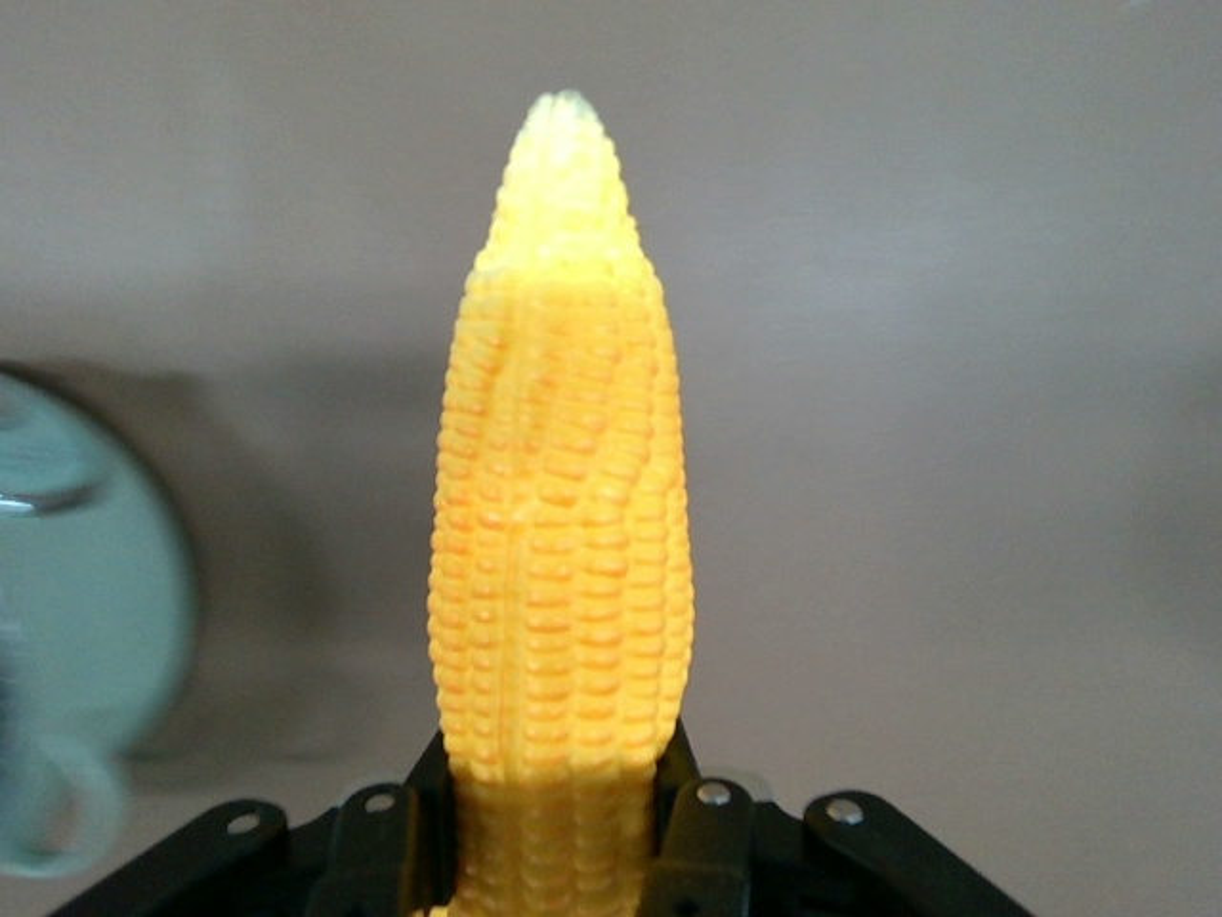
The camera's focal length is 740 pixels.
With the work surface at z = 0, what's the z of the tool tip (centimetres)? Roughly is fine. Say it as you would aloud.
Twenty-five centimetres.

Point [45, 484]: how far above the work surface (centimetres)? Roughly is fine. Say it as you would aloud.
Eight centimetres.

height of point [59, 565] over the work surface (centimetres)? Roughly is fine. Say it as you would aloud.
Ten centimetres.

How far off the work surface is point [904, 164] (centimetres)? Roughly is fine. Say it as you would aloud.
Zero centimetres.

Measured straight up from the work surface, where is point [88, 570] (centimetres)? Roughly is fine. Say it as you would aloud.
Eight centimetres.

